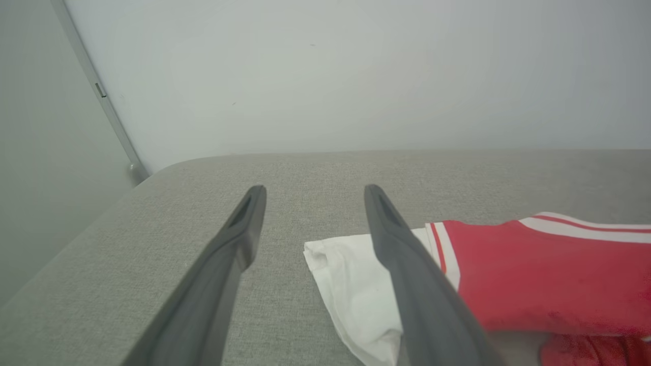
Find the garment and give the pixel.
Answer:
(534, 274)

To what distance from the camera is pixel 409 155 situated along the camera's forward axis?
41.2 cm

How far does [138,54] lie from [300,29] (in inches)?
15.53

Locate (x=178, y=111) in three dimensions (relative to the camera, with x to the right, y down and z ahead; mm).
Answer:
(-379, -166, 645)

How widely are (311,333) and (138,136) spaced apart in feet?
2.516

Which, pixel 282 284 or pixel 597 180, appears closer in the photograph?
pixel 282 284

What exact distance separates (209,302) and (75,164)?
741 millimetres

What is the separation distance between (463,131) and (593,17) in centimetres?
32.3

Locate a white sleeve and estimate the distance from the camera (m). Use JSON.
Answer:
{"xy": [350, 284], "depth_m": 0.202}

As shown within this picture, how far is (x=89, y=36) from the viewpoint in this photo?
0.557 m

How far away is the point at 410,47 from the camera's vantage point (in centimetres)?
51.7

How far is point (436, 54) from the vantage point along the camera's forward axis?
0.520m

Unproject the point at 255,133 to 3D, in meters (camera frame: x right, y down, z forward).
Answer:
(-0.181, -0.108, 0.661)

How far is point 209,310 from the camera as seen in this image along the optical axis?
62 millimetres

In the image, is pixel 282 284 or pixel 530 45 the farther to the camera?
pixel 530 45

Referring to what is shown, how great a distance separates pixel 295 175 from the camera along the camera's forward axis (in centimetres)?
37.4

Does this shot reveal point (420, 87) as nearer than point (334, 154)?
No

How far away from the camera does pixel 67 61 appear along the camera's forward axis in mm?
530

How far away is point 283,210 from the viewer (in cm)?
30.0
